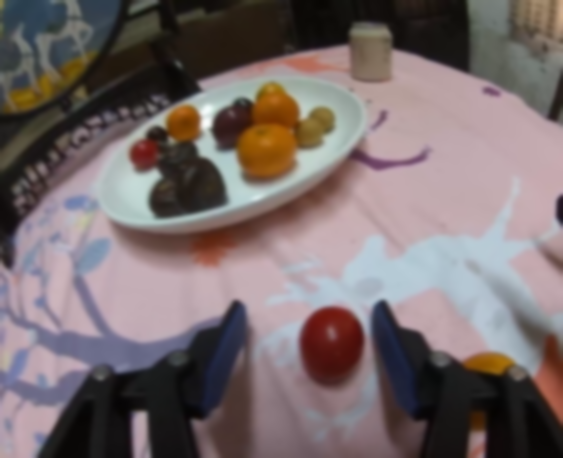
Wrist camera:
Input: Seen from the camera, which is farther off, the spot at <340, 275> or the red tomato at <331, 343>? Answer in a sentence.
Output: Comparing how far the spot at <340, 275> and the red tomato at <331, 343> are from the camera, the farther is the spot at <340, 275>.
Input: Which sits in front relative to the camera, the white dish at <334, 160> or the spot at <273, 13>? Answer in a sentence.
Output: Between the white dish at <334, 160> and the spot at <273, 13>, the lens is nearest to the white dish at <334, 160>.
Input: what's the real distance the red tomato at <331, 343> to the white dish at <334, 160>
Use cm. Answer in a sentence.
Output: Measured point to point, the red tomato at <331, 343> and the white dish at <334, 160> are 10.8 cm apart.
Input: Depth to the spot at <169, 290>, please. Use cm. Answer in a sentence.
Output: The distance from the camera to the spot at <169, 290> is 16.2 cm.
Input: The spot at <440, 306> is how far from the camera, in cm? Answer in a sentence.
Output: The spot at <440, 306> lies at roughly 12.4 cm from the camera.
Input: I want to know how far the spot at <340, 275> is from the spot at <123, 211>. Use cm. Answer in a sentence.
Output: The spot at <340, 275> and the spot at <123, 211> are 16.9 cm apart.
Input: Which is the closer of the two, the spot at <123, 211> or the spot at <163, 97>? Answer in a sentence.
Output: Of the spot at <163, 97> and the spot at <123, 211>, the one nearer the lens is the spot at <123, 211>.
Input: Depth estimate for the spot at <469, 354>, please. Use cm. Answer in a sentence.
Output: The distance between the camera and the spot at <469, 354> comes out to 10.2 cm.
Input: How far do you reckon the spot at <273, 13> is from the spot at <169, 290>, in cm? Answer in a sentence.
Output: The distance separating the spot at <273, 13> and the spot at <169, 290> is roughly 111.9 cm.
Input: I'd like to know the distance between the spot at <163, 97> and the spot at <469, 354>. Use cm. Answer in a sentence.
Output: From the spot at <163, 97> to the spot at <469, 354> it is 48.5 cm.
